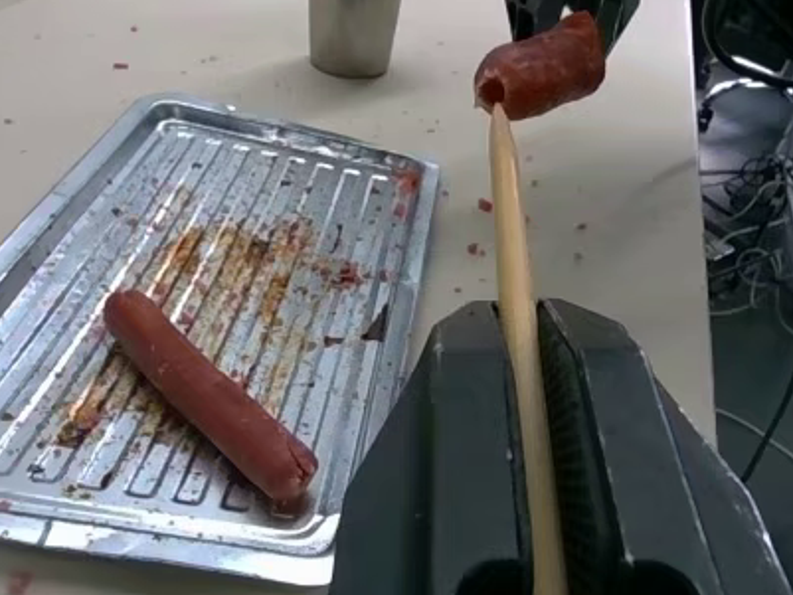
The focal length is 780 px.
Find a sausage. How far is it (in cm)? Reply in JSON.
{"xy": [210, 400], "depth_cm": 21.8}
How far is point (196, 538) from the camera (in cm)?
19.1
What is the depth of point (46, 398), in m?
0.223
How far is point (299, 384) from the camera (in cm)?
24.6
